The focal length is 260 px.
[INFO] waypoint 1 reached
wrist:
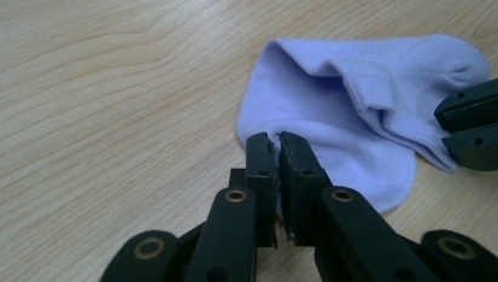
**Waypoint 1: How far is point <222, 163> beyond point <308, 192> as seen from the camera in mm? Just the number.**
40

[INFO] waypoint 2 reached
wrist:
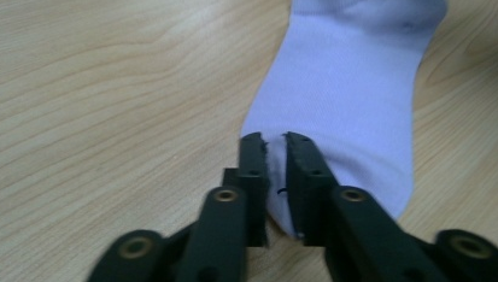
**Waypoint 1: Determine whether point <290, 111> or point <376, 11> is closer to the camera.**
point <290, 111>

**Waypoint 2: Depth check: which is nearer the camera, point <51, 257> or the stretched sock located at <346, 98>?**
point <51, 257>

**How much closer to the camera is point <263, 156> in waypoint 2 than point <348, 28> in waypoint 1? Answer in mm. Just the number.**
76

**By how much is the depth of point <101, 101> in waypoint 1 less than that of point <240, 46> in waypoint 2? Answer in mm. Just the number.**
33

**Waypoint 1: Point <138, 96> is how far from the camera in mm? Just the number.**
127

